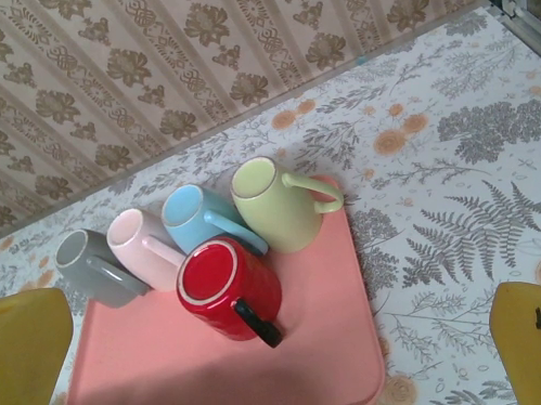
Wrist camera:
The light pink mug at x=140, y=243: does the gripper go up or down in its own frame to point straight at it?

down

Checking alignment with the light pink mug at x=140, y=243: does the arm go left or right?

left

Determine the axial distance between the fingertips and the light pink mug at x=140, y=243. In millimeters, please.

roughly 325mm

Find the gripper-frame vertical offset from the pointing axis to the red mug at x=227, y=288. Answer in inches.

down: 9in

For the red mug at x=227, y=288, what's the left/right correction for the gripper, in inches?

left: 2in

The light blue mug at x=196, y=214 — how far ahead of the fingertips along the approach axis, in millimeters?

roughly 319mm

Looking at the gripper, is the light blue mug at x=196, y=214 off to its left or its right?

left

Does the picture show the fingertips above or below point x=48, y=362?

above

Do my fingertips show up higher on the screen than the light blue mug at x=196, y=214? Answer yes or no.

no

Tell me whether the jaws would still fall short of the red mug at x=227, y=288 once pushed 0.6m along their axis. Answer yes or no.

no

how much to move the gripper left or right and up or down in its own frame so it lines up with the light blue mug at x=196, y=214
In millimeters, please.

left: 85mm, down: 194mm

